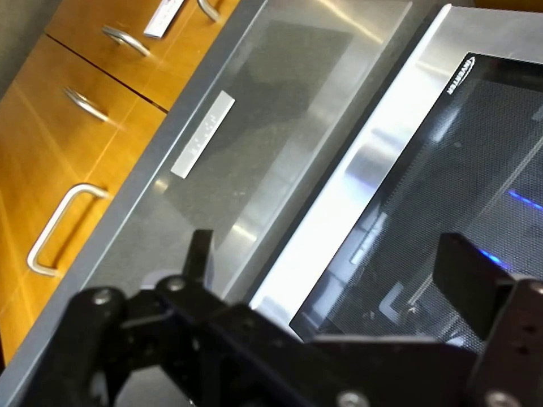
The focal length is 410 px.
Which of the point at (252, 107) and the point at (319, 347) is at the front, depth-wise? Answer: The point at (319, 347)
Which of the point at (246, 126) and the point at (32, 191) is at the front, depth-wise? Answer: The point at (246, 126)
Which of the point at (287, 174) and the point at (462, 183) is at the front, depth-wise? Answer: The point at (462, 183)
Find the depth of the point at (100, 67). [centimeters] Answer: 51.8 centimeters
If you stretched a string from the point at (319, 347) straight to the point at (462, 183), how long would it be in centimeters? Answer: 28.7 centimeters
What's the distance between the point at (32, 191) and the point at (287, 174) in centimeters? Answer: 31.5 centimeters
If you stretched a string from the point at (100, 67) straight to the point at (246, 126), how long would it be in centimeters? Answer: 29.1 centimeters
